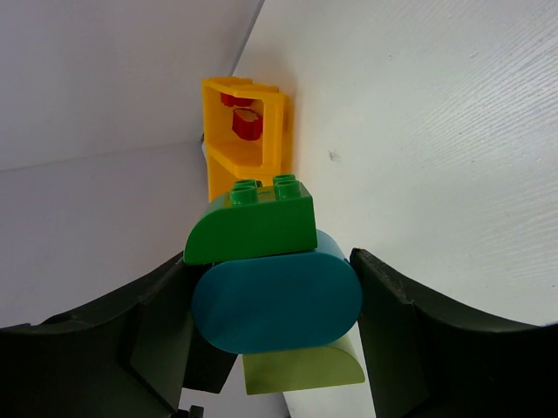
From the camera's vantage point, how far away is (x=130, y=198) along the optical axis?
0.839 metres

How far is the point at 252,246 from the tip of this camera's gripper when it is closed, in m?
0.032

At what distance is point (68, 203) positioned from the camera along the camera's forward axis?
78.3cm

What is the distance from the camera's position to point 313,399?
65.0 cm

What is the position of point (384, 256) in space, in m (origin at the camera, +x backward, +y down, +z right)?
(-0.396, 0.056, 0.125)

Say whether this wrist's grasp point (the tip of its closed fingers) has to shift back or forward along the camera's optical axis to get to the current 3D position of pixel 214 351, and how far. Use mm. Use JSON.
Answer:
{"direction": "forward", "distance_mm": 54}

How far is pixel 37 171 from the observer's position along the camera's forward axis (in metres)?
0.776

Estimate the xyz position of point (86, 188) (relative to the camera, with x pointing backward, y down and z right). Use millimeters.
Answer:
(-807, -45, -447)

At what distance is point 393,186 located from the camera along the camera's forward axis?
360mm

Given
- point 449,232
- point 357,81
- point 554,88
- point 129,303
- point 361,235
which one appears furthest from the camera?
point 361,235

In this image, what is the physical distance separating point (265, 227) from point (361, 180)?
0.999 feet

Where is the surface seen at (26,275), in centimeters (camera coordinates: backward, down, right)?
(-71.2, 14.3, -52.3)

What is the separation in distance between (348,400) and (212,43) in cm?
63.5

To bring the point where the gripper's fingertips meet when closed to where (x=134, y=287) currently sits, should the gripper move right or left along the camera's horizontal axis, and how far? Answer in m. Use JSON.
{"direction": "left", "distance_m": 0.041}

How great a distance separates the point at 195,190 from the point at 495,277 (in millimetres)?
746

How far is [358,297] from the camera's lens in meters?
0.123

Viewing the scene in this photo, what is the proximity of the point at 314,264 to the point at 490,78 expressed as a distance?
22.9 cm

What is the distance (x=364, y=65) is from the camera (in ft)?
1.177

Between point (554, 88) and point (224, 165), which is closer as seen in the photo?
point (554, 88)

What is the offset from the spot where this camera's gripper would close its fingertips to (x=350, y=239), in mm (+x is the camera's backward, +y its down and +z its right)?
(-295, 20, 96)

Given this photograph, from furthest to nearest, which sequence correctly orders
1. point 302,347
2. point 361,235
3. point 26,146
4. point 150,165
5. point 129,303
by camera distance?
point 150,165
point 26,146
point 361,235
point 302,347
point 129,303

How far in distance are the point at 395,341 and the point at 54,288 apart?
821 mm

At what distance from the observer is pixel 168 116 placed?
30.50 inches

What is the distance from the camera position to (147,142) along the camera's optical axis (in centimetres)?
86.1

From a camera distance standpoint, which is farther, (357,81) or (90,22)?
(90,22)

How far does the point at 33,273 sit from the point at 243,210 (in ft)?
2.608

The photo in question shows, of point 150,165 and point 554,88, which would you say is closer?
point 554,88
